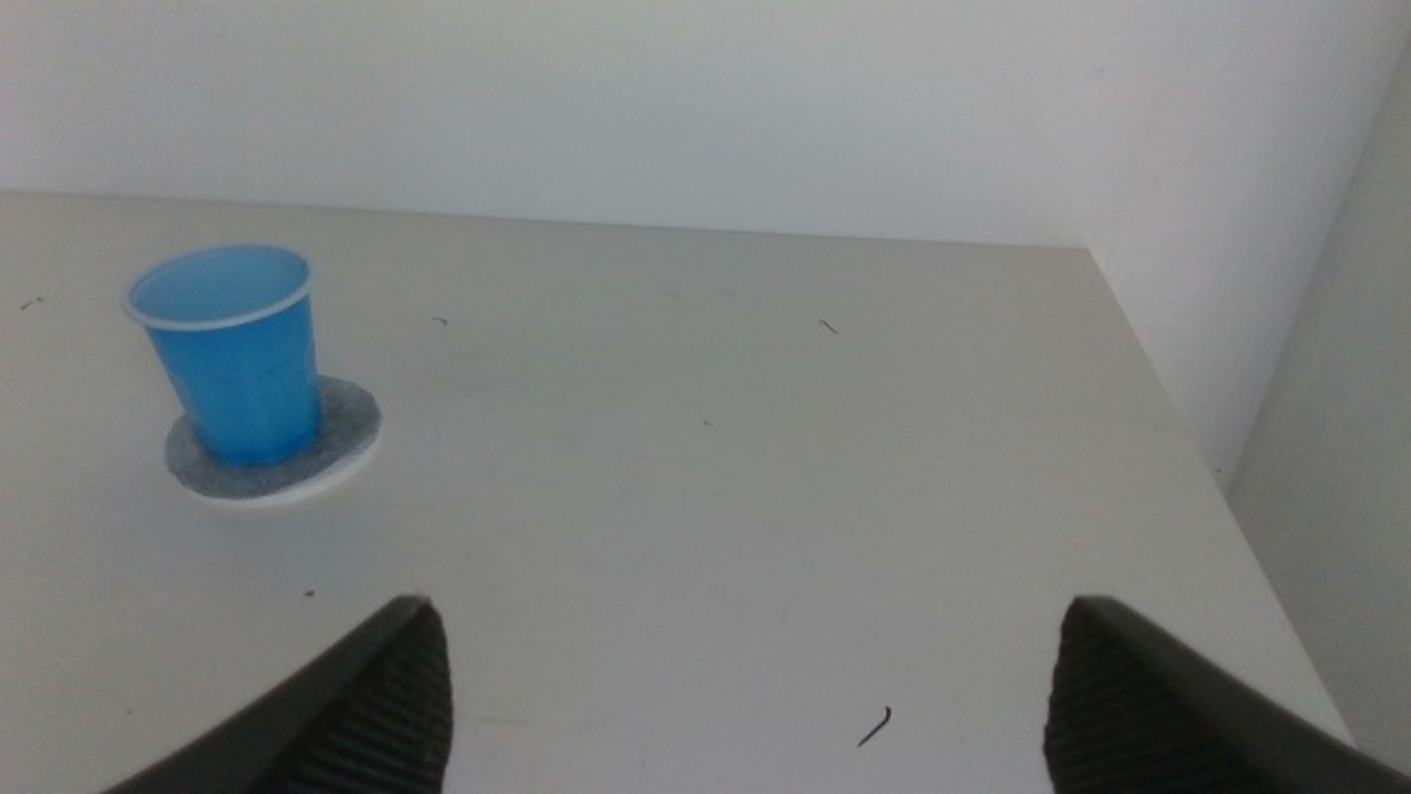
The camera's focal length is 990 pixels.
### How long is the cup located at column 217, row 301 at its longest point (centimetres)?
The longest visible dimension of the cup located at column 217, row 301 is 9 cm.

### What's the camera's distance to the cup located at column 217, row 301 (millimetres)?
Relative to the camera, the cup located at column 217, row 301 sits at a depth of 411 mm.

